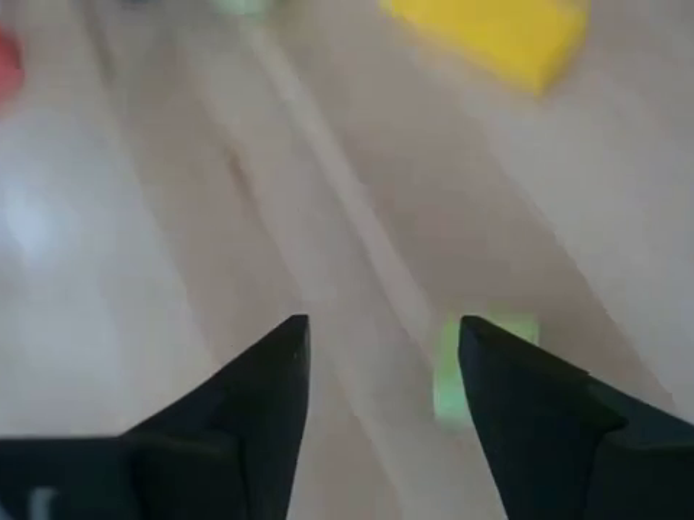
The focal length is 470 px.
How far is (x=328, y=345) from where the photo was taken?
18.3 centimetres

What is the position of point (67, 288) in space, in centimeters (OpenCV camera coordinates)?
(-14.7, 1.5, 24.5)

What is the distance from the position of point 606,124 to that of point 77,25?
279mm

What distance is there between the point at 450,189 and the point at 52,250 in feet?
0.702

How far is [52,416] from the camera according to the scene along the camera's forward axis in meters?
0.238

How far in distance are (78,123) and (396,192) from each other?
19.0cm

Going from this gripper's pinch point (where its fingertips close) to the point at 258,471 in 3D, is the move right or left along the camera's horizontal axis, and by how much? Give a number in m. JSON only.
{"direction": "left", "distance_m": 0.022}

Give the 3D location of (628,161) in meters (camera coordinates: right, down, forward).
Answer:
(0.089, -0.031, 0.149)

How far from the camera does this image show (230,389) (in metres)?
0.069

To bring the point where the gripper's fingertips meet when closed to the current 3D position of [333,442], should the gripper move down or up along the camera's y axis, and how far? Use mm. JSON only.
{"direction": "down", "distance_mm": 51}

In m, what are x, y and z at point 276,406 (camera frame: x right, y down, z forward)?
(-0.011, 0.023, 0.073)

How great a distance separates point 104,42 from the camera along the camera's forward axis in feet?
0.836

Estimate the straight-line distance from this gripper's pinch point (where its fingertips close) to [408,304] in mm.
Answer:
64

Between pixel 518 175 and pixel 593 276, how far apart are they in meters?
0.041

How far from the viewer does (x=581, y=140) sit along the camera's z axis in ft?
0.507

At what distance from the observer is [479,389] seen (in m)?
0.100

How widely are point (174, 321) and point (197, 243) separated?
37 millimetres

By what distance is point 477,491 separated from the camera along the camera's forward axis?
0.512ft

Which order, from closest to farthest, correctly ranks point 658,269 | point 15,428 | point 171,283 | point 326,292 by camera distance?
point 658,269 < point 326,292 < point 171,283 < point 15,428

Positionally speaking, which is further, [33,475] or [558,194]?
[558,194]

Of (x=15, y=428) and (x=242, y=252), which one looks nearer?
(x=242, y=252)

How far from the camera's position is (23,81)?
0.279 m

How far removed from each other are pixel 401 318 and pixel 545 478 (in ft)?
0.328

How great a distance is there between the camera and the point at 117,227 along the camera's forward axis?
23.5 centimetres

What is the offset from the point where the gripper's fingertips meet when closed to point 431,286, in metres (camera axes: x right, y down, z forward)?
(0.020, -0.009, 0.060)

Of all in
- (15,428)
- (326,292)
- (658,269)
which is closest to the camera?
(658,269)

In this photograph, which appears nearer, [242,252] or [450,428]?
[450,428]
